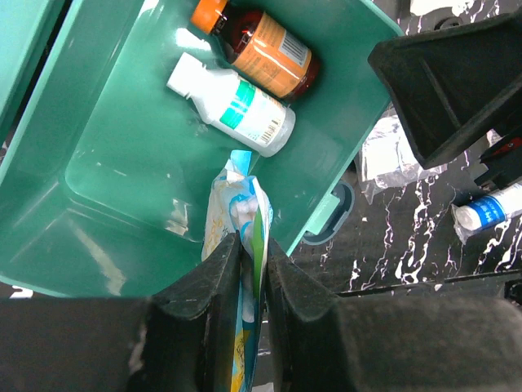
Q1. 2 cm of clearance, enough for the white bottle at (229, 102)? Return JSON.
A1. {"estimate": false}

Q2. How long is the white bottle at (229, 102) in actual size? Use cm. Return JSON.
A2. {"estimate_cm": 9.8}

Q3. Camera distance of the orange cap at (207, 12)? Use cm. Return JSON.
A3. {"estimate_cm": 21.7}

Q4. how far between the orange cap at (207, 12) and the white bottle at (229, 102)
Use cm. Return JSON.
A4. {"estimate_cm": 6.1}

